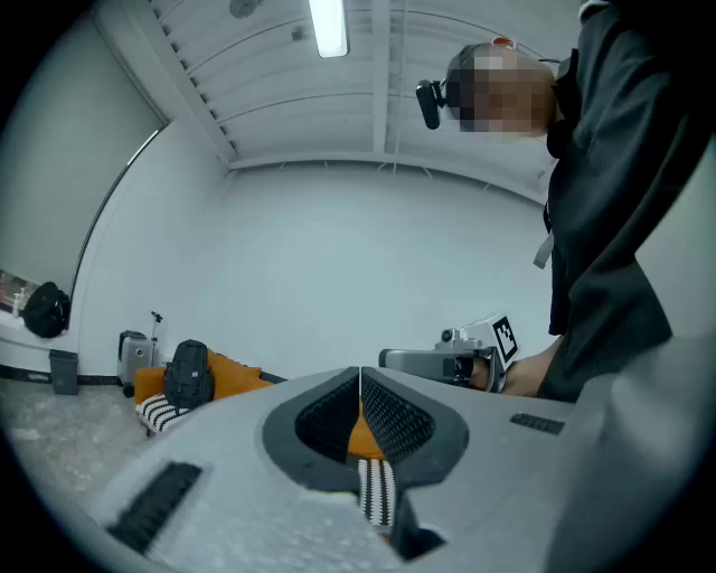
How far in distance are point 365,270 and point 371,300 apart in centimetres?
23.0

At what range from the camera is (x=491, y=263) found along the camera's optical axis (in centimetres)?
116.4

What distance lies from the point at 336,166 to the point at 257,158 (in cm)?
91.2

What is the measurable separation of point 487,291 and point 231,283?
2.11 m

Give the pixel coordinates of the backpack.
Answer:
[188, 376]

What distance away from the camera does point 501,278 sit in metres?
1.13

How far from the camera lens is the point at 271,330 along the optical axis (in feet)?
3.77

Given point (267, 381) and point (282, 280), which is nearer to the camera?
point (267, 381)

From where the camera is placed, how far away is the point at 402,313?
113.8 centimetres

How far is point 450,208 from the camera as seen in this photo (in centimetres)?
131.1

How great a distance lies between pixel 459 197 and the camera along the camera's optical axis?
1333 millimetres

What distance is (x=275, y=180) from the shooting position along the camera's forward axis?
60.41 inches

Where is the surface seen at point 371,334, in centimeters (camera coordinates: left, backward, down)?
(-9.1, -111.6, 33.6)

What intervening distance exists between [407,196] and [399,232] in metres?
0.39

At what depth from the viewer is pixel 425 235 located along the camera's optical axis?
4.160 ft

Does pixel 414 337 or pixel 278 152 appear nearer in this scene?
pixel 414 337

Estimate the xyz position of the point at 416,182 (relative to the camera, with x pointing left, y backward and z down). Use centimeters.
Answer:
(-54.9, -140.2, -96.4)
